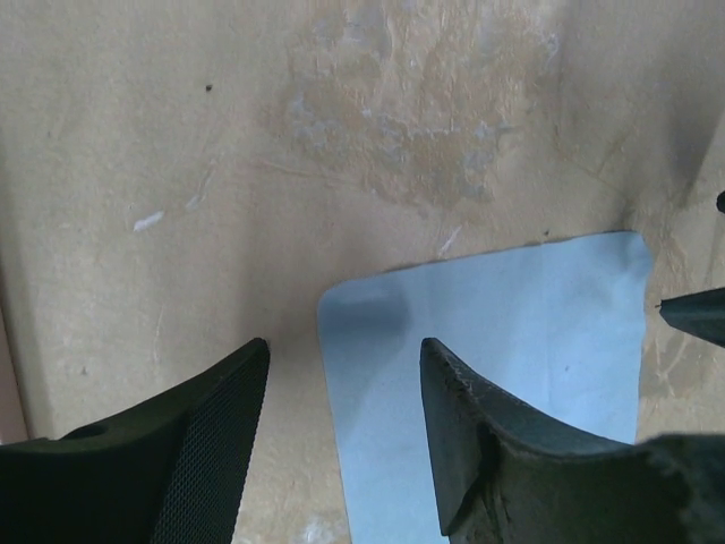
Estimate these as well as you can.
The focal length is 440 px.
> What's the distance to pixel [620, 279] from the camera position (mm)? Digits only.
181
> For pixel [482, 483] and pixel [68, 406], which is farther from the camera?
pixel [68, 406]
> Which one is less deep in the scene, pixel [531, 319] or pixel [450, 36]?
pixel [450, 36]
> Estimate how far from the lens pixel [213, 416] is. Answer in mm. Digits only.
94
